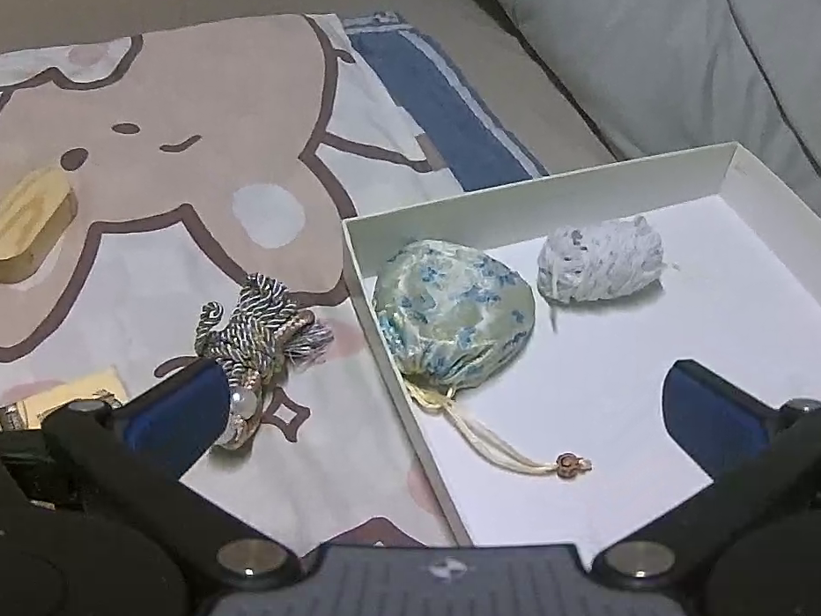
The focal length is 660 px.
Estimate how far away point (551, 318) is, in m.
0.390
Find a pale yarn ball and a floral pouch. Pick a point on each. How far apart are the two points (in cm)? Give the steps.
Pale yarn ball: pixel (600, 262), depth ≈ 37.9 cm
Floral pouch: pixel (454, 305), depth ≈ 35.5 cm
Difference across the image ≈ 8.8 cm
Depth difference = 37.9 - 35.5 = 2.4 cm
Distance = √(difference across the image² + depth difference²) = √(8.8² + 2.4²) = 9.1 cm
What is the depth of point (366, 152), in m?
0.478
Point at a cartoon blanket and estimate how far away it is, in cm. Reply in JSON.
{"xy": [113, 133], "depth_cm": 46.8}
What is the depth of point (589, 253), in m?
0.382
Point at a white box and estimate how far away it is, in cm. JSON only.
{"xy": [776, 192], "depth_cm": 44.6}
